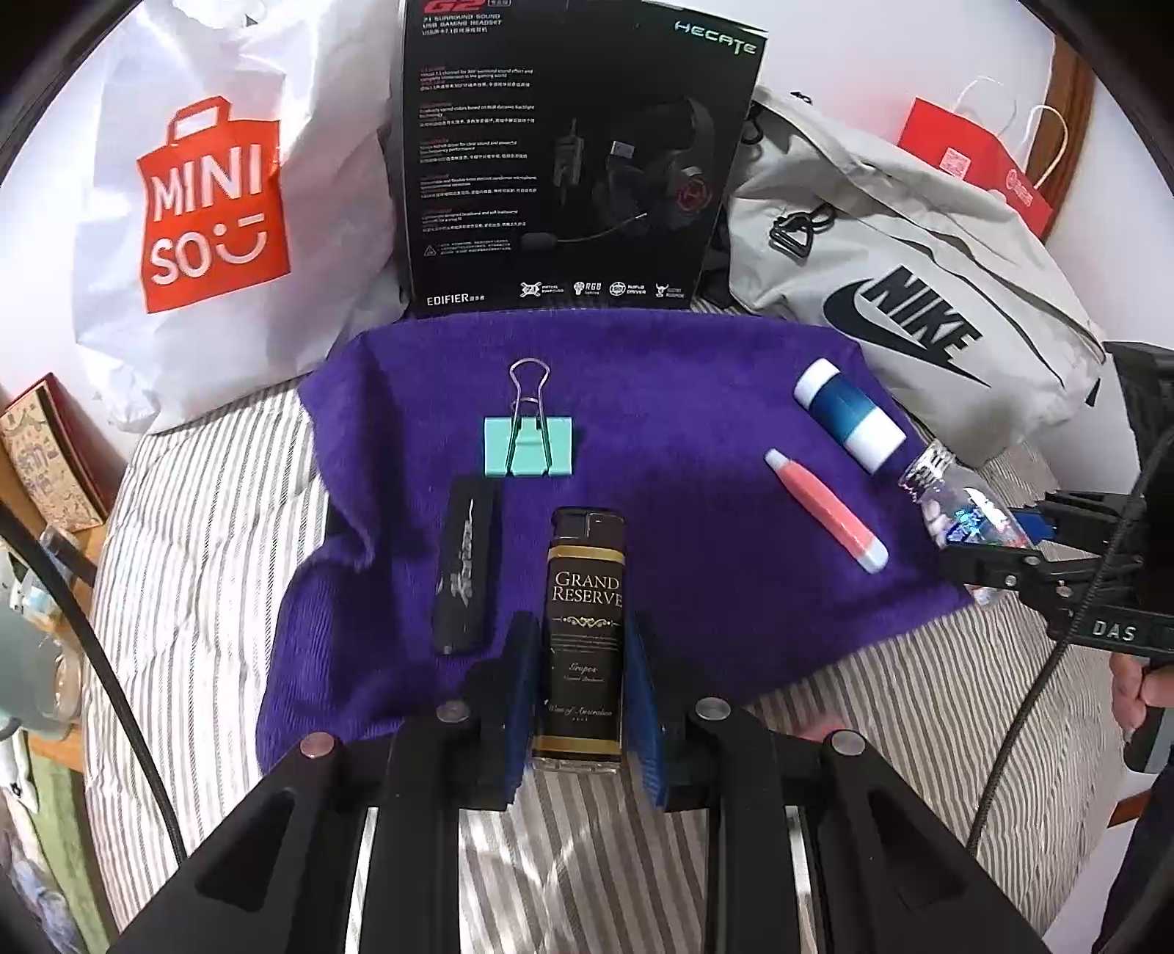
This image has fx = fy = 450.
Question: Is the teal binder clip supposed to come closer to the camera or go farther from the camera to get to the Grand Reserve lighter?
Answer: closer

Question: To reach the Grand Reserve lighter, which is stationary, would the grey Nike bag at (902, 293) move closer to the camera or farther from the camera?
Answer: closer

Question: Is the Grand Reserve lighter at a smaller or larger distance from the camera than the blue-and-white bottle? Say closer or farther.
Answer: closer

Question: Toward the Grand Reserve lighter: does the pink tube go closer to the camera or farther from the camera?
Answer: closer

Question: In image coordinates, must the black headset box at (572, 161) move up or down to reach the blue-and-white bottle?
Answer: down

